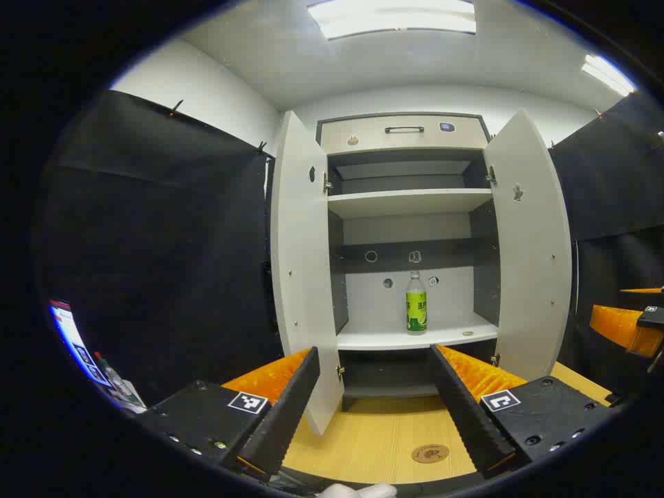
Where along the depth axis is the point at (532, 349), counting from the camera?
I'd estimate 271 mm.
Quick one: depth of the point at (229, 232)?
Maybe 1016 mm.
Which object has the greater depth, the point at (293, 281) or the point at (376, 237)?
The point at (376, 237) is further away.
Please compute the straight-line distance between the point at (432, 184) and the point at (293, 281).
667 mm or so.
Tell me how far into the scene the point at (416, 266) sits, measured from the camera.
The point at (416, 266) sits about 757 mm away.
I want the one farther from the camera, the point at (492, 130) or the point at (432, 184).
The point at (492, 130).
